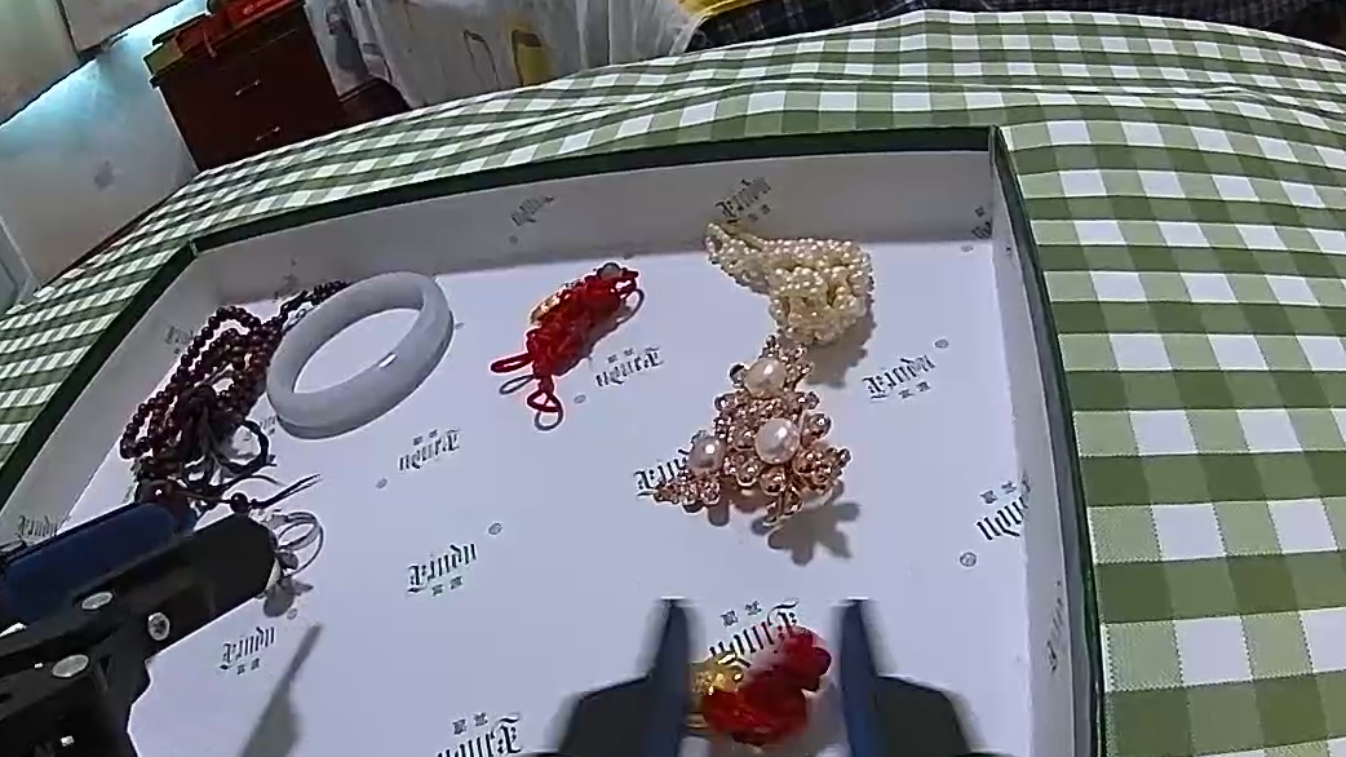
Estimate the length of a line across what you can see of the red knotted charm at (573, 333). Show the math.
Actual size ≈ 4.3 cm
Endpoints: (534, 382), (626, 267)
Size in the image = √((626 − 534)² + (382 − 267)²) = 147 px
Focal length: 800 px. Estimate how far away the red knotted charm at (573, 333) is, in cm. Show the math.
Depth = focal length × actual size ÷ size in the image = 800 × 4.3 ÷ 147 = 23.4 cm
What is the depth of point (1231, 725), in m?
0.120
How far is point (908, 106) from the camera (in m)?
0.291
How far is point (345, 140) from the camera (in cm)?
41.6
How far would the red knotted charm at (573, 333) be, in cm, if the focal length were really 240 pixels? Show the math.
Depth = focal length × actual size ÷ size in the image = 240 × 4.3 ÷ 147 = 7.0 cm
